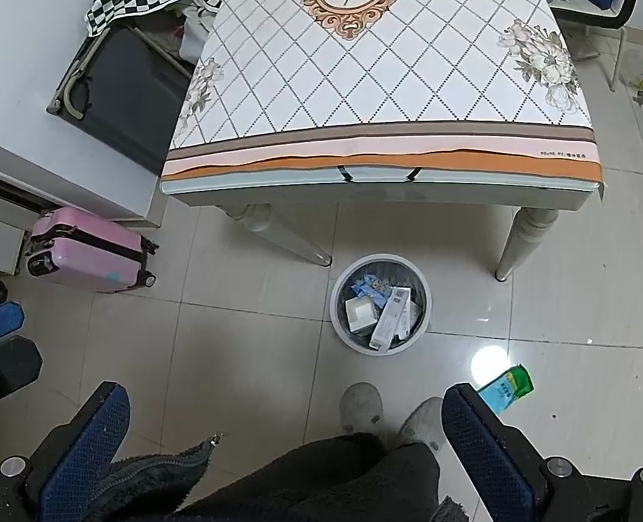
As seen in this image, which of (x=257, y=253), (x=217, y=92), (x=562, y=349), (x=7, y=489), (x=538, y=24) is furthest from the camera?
(x=257, y=253)

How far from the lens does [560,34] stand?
0.43m

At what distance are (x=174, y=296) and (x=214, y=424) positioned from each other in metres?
0.52

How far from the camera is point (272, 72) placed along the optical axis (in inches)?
22.80

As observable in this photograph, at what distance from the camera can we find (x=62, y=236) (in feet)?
3.50

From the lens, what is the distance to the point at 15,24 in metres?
0.72

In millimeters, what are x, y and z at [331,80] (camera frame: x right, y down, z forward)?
(20, -279, 534)

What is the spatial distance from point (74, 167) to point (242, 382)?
3.164ft

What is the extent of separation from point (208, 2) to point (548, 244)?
1.37 meters

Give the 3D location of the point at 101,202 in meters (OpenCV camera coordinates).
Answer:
(-0.849, -0.238, 1.276)

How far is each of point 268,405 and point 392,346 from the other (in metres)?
0.52

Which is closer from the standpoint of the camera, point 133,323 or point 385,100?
point 385,100

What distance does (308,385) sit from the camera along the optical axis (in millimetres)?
1134

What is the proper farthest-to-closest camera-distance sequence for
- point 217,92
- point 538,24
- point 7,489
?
point 217,92 → point 538,24 → point 7,489

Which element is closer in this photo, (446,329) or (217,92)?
(217,92)

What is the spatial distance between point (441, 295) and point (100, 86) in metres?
1.30

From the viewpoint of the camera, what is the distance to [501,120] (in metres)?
0.43

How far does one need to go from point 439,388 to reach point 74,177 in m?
1.39

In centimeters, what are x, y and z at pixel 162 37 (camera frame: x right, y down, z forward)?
(-58.3, -87.0, 116.2)

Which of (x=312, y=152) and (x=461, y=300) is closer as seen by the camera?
(x=312, y=152)

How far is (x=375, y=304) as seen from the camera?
0.92 metres

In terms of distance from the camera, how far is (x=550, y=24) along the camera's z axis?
0.43 m

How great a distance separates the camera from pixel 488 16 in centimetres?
47.2
